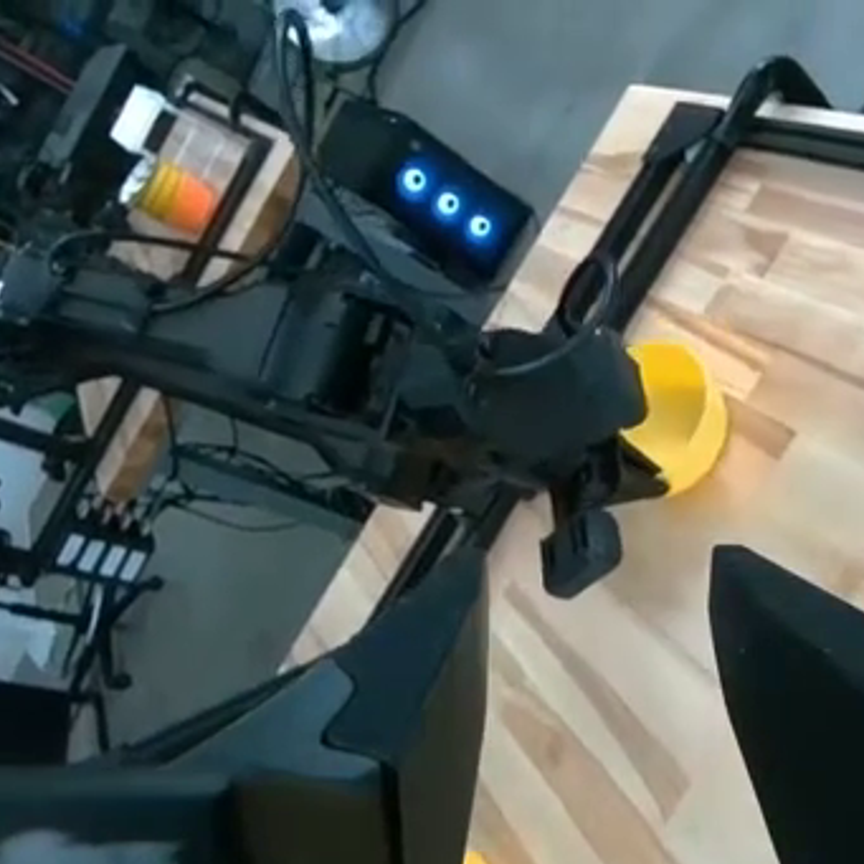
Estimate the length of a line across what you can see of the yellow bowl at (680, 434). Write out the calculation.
True span ≈ 10.8 cm
Edge pixels: (675, 343), (675, 492)
Span in pixels = 492 − 343 = 149 px
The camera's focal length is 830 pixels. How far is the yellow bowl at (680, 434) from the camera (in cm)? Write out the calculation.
Distance = focal length × true span ÷ span in pixels = 830 × 10.8 ÷ 149 = 60.2 cm
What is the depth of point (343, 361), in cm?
43.1
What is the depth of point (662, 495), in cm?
58.2
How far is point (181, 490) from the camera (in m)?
1.77
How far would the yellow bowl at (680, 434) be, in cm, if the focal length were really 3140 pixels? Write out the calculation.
Distance = focal length × true span ÷ span in pixels = 3140 × 10.8 ÷ 149 = 227.6 cm
